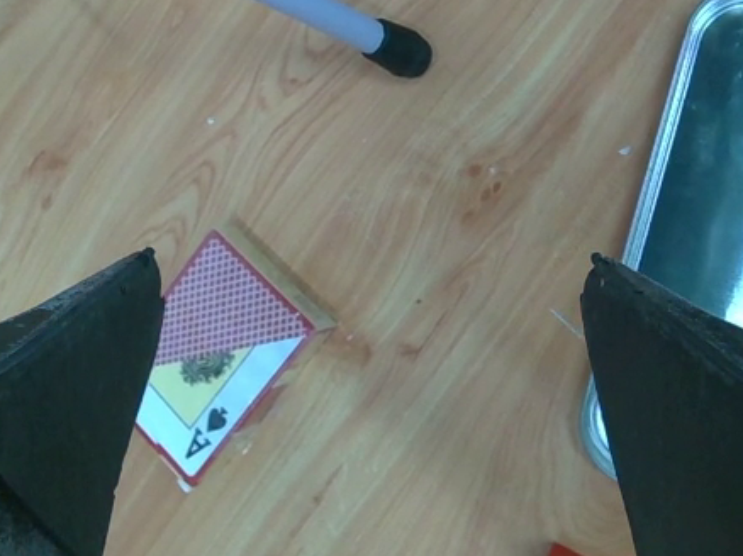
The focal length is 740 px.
Q: Is the gripper's left side, from the camera's view, the side facing the playing-card pack at x=223, y=346?
A: Yes
Q: If you counted objects on each side of the photo's vertical midline, which side's count, left or right, would leave out the silver tray at x=730, y=111?
A: Left
